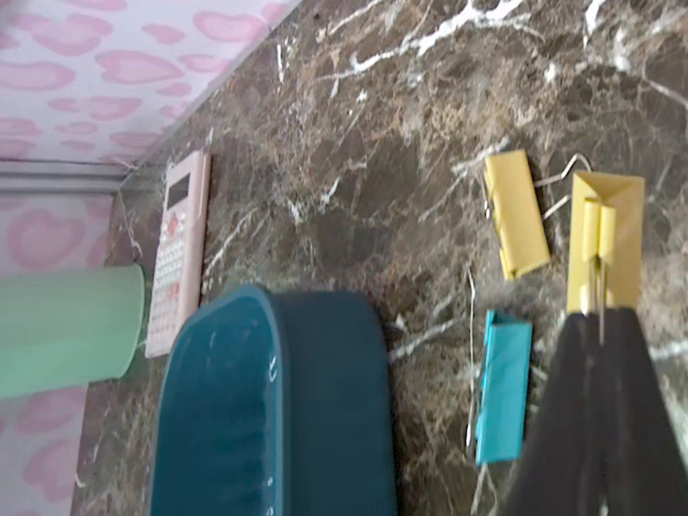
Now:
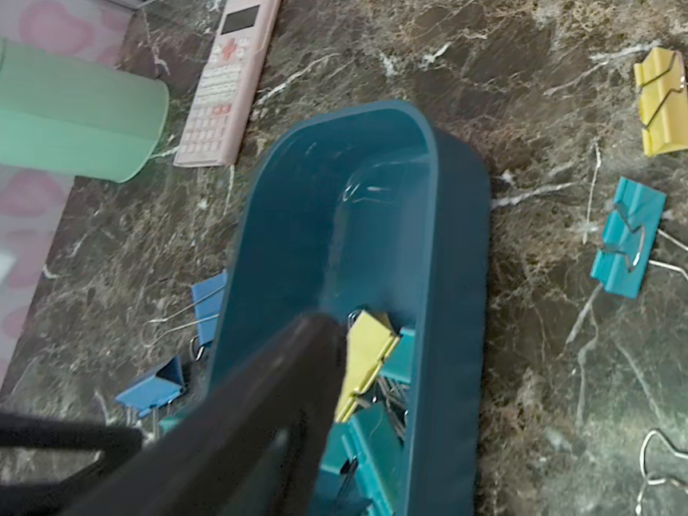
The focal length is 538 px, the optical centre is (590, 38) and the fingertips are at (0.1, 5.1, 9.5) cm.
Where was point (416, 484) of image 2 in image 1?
out of view
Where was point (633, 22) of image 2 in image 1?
[482, 121]
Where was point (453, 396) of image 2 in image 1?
out of view
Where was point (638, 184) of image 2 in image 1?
[502, 317]
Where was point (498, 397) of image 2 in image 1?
out of view
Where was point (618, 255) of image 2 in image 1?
[488, 408]
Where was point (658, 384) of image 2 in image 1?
out of view
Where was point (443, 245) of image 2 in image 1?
[300, 449]
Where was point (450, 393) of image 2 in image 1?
out of view
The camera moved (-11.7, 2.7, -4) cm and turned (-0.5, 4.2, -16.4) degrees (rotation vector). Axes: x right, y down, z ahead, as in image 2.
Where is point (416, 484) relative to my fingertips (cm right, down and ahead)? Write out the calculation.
Same point in image 1: out of view, so can't triangulate
Depth by eye ~ 23.2 cm
Right of the camera ~ -7.5 cm
Down from the camera ~ 18.0 cm
Offset = (right, down, depth) - fingertips = (-7.5, 18.0, 23.2) - (0.1, 5.1, 9.5) = (-7.6, 12.9, 13.7) cm
Between the fingers? no
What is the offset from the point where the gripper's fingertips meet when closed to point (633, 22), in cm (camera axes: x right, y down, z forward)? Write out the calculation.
Same point in image 1: (482, 121)
Lens distortion: small
With the camera's turn undone = (482, 121) rotated by (0.5, -4.2, 16.4) degrees = (422, 78)
Parallax in x = 422 - 633 = -211 px
Pixels from centre = 422 - 590 = -168 px
Depth = (focal length * move right - pixels from centre * move ahead) / parallax = (538 * (-11.7) - (-168) * (-4)) / (-211) = (-6294.6 - 672) / (-211) = -6966.6 / (-211) = 33.0 cm
Right of the camera = (x - centre x) * depth / focal length = (633 - 590) * 33.0 / 538 = 2.6 cm
Down from the camera = (y - centre y) * depth / focal length = (22 - 38) * 33.0 / 538 = -1.0 cm
Offset = (right, down, depth) - fingertips = (2.6, -1.0, 33.0) - (0.1, 5.1, 9.5) = (2.5, -6.1, 23.5) cm
Between the fingers? no
